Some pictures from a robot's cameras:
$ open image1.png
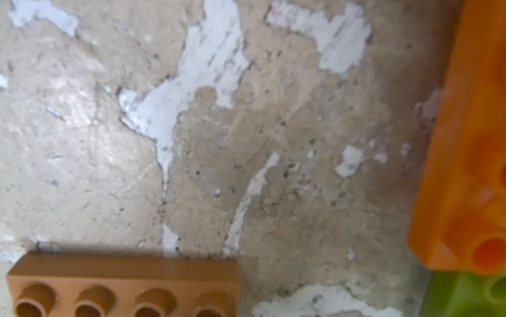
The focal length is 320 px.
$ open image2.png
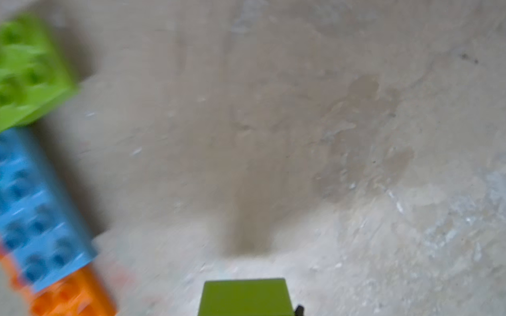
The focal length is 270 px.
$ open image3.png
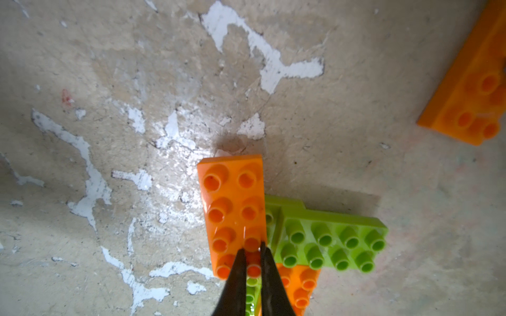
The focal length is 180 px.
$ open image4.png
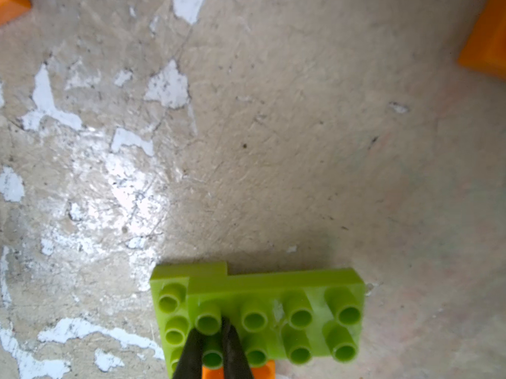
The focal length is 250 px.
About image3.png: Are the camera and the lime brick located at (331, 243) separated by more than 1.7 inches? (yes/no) yes
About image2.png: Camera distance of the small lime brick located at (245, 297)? It's roughly 3.6 inches from the lens.
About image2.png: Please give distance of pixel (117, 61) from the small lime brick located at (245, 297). Looks like 4.5 inches.
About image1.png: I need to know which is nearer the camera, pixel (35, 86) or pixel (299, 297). Pixel (35, 86).
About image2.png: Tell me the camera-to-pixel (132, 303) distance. I'd estimate 5.4 inches.
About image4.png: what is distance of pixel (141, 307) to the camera Approximately 4.3 inches.
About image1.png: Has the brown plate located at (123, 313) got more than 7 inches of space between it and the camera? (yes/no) no
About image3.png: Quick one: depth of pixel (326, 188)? The camera is 4.5 inches from pixel (326, 188).
